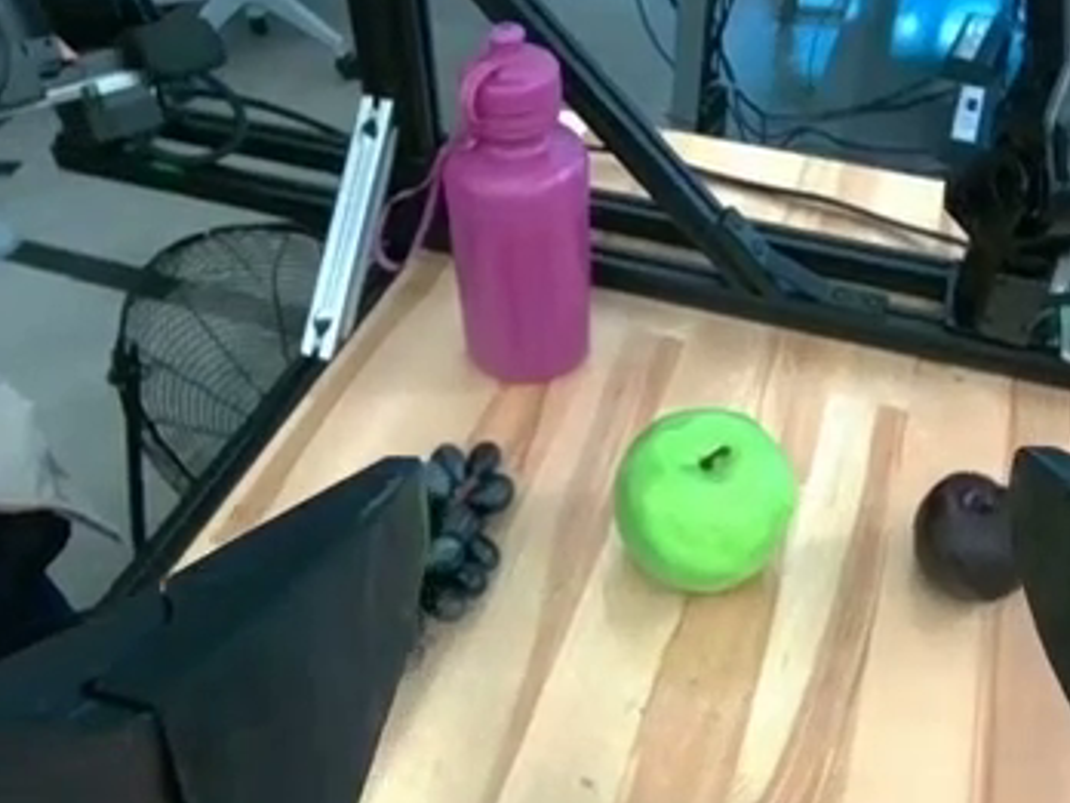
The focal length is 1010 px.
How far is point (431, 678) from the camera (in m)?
0.429
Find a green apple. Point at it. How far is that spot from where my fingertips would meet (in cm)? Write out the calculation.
Where the fingertips would meet: pixel (743, 506), depth ≈ 10.9 cm
Green apple: pixel (702, 496), depth ≈ 42.4 cm
Forward = object depth − fingertip depth = 42.4 − 10.9 = 31.5 cm
Right of the fingertips ≈ 1.3 cm
Down from the fingertips ≈ 5.0 cm
Straight-line distance = √(forward² + right² + down²) = √(31.5² + 1.3² + 5.0²) = 31.9 cm
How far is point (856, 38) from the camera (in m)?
2.557
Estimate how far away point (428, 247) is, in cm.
64.6
